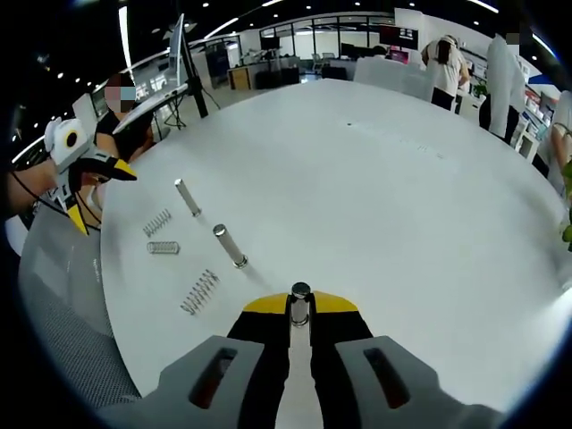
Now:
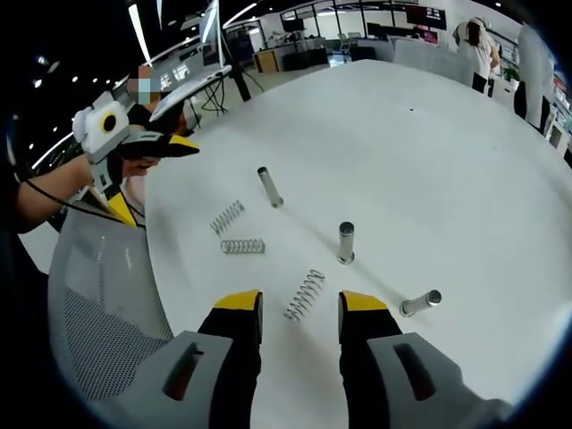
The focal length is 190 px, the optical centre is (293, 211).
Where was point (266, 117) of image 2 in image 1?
[212, 135]
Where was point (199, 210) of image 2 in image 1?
[140, 217]
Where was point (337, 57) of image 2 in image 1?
[309, 77]
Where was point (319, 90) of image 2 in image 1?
[267, 109]
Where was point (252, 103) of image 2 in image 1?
[206, 120]
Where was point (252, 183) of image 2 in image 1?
hidden
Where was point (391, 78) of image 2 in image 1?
[344, 96]
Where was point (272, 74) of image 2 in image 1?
[243, 91]
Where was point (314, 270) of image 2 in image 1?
[208, 270]
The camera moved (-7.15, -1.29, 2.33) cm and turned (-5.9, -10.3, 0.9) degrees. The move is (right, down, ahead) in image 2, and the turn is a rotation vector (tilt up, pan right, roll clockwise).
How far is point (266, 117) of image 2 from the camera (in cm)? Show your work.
In image 1: (212, 135)
Lens distortion: too large to triangulate
Depth by eye ≈ 42.4 cm
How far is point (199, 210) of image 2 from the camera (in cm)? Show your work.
In image 1: (140, 217)
Lens distortion: too large to triangulate
Depth by eye ≈ 27.3 cm
